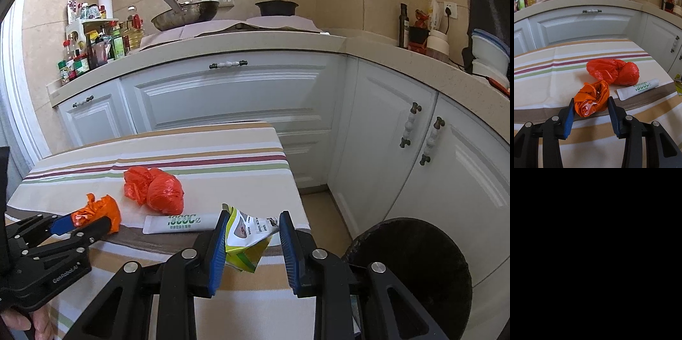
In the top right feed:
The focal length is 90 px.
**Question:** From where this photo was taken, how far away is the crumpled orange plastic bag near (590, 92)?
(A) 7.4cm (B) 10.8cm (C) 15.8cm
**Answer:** B

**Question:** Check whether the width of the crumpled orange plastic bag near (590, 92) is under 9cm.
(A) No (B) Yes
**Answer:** B

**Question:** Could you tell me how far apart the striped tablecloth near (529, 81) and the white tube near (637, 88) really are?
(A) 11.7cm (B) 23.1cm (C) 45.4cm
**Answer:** B

